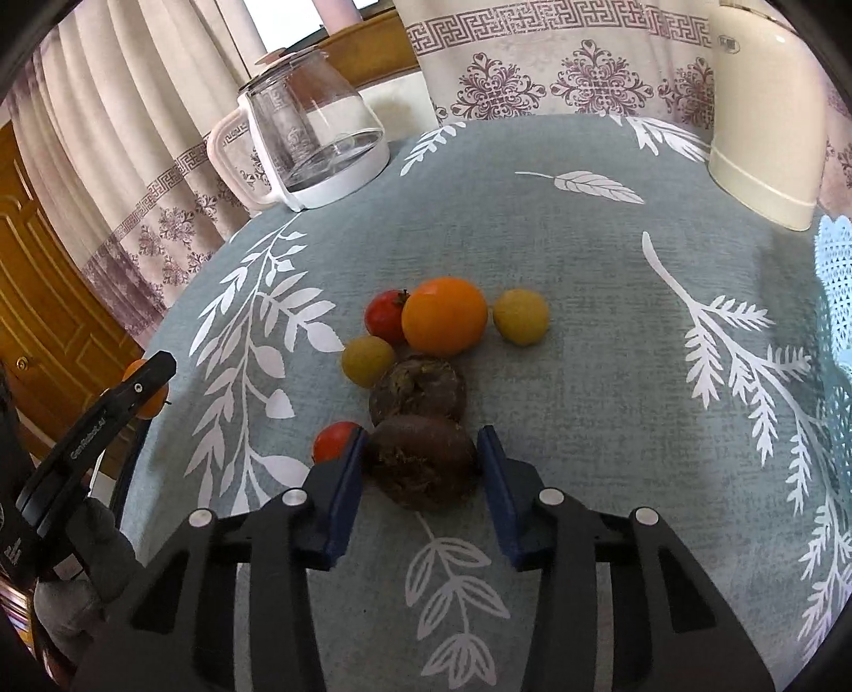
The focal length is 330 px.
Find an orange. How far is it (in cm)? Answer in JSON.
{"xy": [445, 315], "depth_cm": 13.8}
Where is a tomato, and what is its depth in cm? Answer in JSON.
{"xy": [383, 315], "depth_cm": 16.1}
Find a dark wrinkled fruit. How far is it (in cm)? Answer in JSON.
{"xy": [421, 460], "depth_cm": 10.0}
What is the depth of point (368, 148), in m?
0.32
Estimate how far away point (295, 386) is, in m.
0.18
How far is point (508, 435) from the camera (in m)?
0.13
